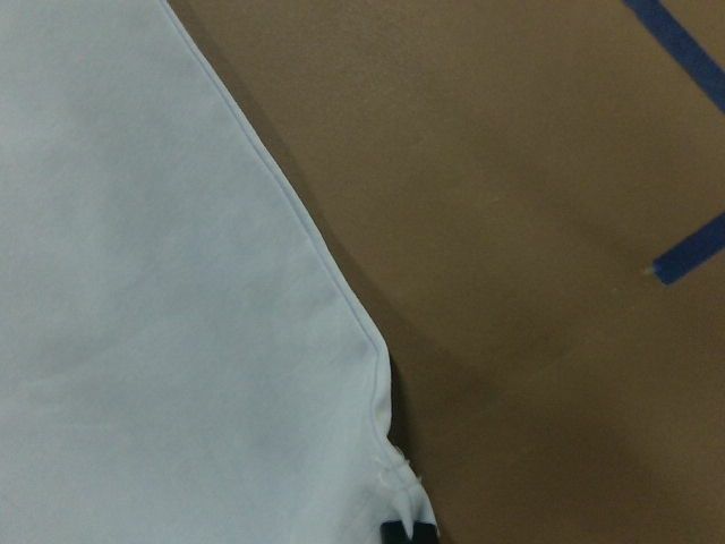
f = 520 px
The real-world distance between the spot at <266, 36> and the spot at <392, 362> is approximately 15 centimeters.
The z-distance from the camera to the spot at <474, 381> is 19 centimeters.
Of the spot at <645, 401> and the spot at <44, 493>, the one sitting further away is the spot at <44, 493>.
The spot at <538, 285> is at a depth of 19 centimeters.
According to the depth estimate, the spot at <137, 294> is 22 centimeters from the camera.
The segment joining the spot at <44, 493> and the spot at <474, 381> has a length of 18 centimeters.
